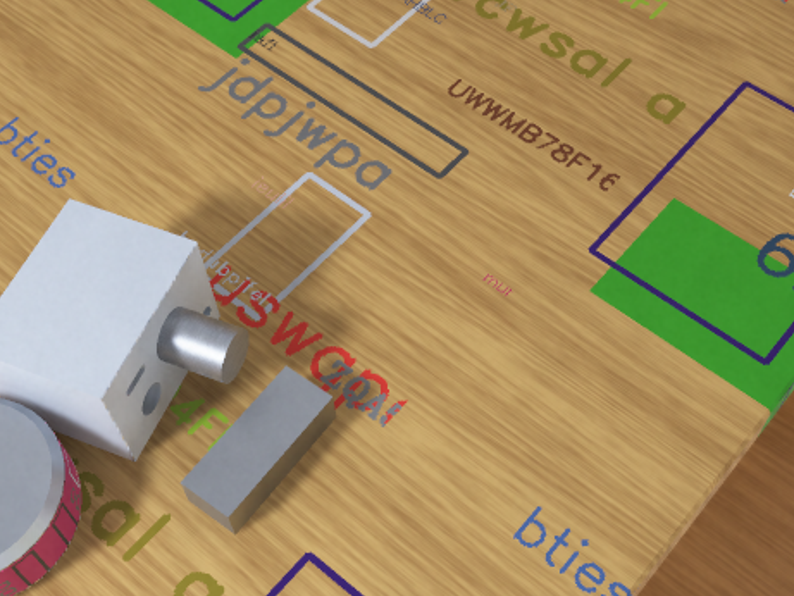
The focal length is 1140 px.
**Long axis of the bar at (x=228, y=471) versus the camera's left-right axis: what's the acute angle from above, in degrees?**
53 degrees.

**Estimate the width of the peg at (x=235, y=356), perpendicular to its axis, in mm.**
25 mm.

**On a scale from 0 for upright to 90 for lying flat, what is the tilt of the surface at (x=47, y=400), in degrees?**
0 degrees.

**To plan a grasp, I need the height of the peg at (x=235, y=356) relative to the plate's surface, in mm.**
31 mm.

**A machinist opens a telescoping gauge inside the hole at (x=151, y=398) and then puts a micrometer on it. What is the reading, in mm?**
16 mm.

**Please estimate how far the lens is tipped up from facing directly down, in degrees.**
33 degrees.

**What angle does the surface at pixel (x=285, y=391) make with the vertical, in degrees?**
90 degrees.

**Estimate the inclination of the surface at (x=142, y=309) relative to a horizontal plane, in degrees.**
1 degree.

